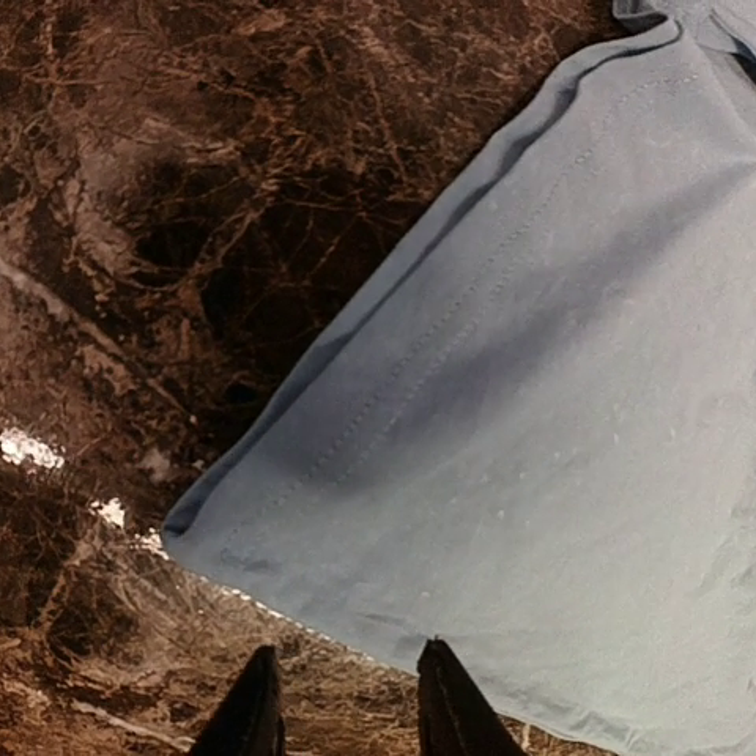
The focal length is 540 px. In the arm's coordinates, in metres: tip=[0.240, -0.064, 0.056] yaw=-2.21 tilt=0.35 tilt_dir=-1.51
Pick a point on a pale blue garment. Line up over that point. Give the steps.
Pale blue garment: at (561, 448)
Where the gripper would land: (306, 563)
Gap right in the picture ≈ 0.074 m
Gap up in the picture ≈ 0.023 m
Picture right, in the arm's axes = (cos(yaw), sin(yaw)) = (cos(-2.21), sin(-2.21)) = (-0.597, -0.803)
Picture up, in the arm's axes = (-sin(yaw), cos(yaw)) = (0.803, -0.597)
Move = gap right × picture right + gap up × picture up = 0.074 × (-0.597, -0.803) + 0.023 × (0.803, -0.597) = (-0.026, -0.073) m
Target = tip + move = (0.240, -0.064) + (-0.026, -0.073) = (0.214, -0.137) m
Distance to move = √((-0.026)² + (-0.073)²) = 0.077 m
Already lined up (within 0.02 m)? 0.077 ≥ 0.02, so no
